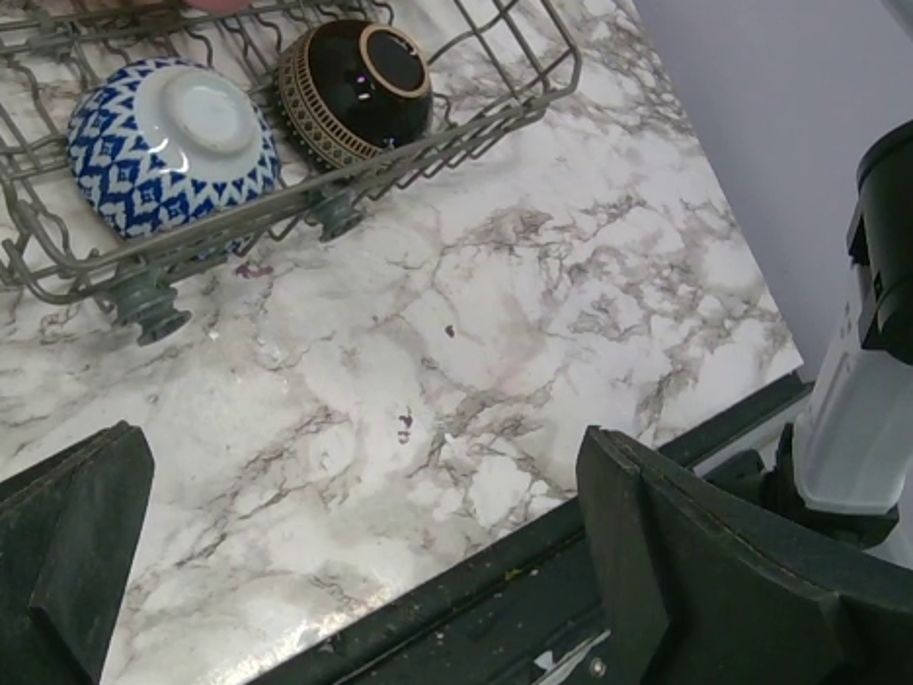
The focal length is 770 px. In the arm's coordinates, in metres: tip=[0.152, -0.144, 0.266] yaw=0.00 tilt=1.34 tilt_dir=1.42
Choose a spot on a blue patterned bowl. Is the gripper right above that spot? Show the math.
Blue patterned bowl: pixel (172, 143)
Where the gripper would land: (73, 589)
Offset right in the image ≈ 0.000 m
Offset up in the image ≈ 0.208 m
Image right, in the arm's axes = (cos(yaw), sin(yaw)) = (cos(0.00), sin(0.00)) = (1.000, 0.000)
Image up, in the arm's axes = (-sin(yaw), cos(yaw)) = (0.000, 1.000)
Move = offset right * image right + offset up * image up = 0.000 * (1.000, 0.000) + 0.208 * (0.000, 1.000) = (0.000, 0.208) m
Target = tip + move = (0.152, -0.144) + (0.000, 0.208) = (0.152, 0.064) m
Length of the move = sqrt(0.000^2 + 0.208^2) = 0.208 m
Lined up (within 0.02 m)? 0.208 >= 0.02, so no
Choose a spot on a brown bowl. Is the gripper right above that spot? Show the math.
Brown bowl: pixel (356, 90)
Where the gripper would land: (73, 589)
Offset right in the image ≈ 0.103 m
Offset up in the image ≈ 0.293 m
Image right, in the arm's axes = (cos(yaw), sin(yaw)) = (cos(0.00), sin(0.00)) = (1.000, 0.000)
Image up, in the arm's axes = (-sin(yaw), cos(yaw)) = (0.000, 1.000)
Move = offset right * image right + offset up * image up = 0.103 * (1.000, 0.000) + 0.293 * (0.000, 1.000) = (0.103, 0.293) m
Target = tip + move = (0.152, -0.144) + (0.103, 0.293) = (0.255, 0.149) m
Length of the move = sqrt(0.103^2 + 0.293^2) = 0.311 m
Lined up (within 0.02 m)? 0.311 >= 0.02, so no
